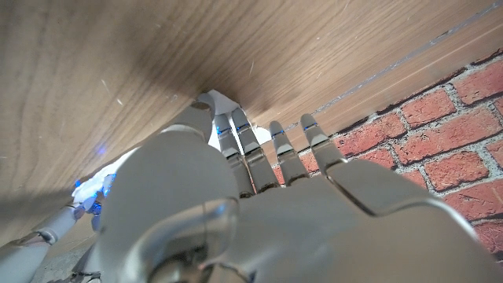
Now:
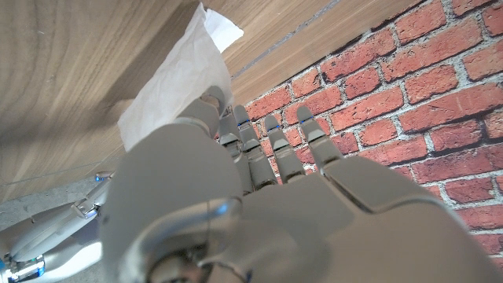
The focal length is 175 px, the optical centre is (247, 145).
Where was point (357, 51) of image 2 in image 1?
[366, 131]
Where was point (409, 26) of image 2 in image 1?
[416, 111]
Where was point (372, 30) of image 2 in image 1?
[377, 113]
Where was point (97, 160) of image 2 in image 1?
[84, 236]
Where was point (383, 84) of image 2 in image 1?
[400, 166]
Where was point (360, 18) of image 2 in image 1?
[365, 106]
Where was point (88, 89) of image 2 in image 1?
[69, 188]
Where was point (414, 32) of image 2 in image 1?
[423, 117]
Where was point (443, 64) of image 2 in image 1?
[464, 150]
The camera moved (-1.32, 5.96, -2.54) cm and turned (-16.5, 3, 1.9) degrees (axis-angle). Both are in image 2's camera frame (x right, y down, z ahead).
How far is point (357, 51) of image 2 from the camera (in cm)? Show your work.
Match in image 1: (366, 131)
Lens distortion: small, but non-square pixels can throw off triangulation
Depth ≈ 48.6 cm
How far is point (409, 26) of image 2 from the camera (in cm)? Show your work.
Match in image 1: (416, 111)
Lens distortion: small, but non-square pixels can throw off triangulation
Depth ≈ 43.2 cm
